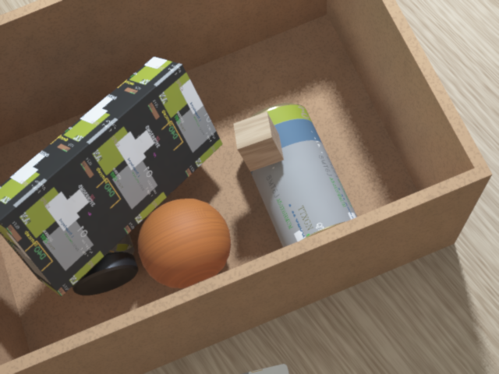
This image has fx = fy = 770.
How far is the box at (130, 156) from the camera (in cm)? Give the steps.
Real size ≈ 18.8 cm
Endpoints: (16, 252), (200, 99)
Size in pixels = √((200 − 16)² + (252 − 99)²) = 239 px
Depth = focal length × real size ÷ size in pixels = 770 × 18.8 ÷ 239 = 60.6 cm
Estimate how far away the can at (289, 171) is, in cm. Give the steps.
Real size ≈ 6.4 cm
Endpoints: (256, 186), (327, 155)
Size in pixels = √((327 − 256)² + (186 − 155)²) = 77 px
Depth = focal length × real size ÷ size in pixels = 770 × 6.4 ÷ 77 = 64.0 cm
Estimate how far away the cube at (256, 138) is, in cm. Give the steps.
Real size ≈ 4.0 cm
Endpoints: (249, 118), (266, 165)
Size in pixels = √((266 − 249)² + (165 − 118)²) = 50 px
Depth = focal length × real size ÷ size in pixels = 770 × 4.0 ÷ 50 = 61.6 cm
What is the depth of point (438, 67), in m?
0.72
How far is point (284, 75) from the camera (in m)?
0.73
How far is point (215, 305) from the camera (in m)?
0.53
